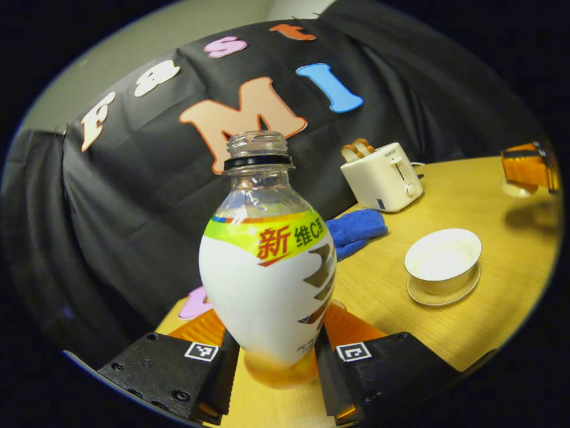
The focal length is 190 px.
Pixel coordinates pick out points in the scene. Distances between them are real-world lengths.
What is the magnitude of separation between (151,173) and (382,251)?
792 mm

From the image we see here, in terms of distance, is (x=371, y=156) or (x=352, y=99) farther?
(x=352, y=99)

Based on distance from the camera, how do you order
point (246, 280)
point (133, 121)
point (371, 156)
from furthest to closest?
point (133, 121) → point (371, 156) → point (246, 280)

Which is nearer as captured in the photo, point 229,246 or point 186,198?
point 229,246

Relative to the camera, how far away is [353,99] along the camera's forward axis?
0.606m

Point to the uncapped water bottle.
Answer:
[268, 268]

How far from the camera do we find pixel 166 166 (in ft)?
1.918

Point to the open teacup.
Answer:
[443,261]

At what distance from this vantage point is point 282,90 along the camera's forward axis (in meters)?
0.580

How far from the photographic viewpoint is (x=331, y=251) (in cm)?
7.5

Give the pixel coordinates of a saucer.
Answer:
(441, 294)

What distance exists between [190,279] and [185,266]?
0.068m

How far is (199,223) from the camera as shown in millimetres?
645

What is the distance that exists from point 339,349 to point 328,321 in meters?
0.032

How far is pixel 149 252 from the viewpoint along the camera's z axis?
616mm

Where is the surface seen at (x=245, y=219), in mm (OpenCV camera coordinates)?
(-14, 2, 68)

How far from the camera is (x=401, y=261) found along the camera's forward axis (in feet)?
0.872

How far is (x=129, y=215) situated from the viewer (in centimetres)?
59.1

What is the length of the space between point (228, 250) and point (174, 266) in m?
0.757

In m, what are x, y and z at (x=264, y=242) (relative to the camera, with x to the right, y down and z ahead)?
(-0.007, 0.011, 0.063)
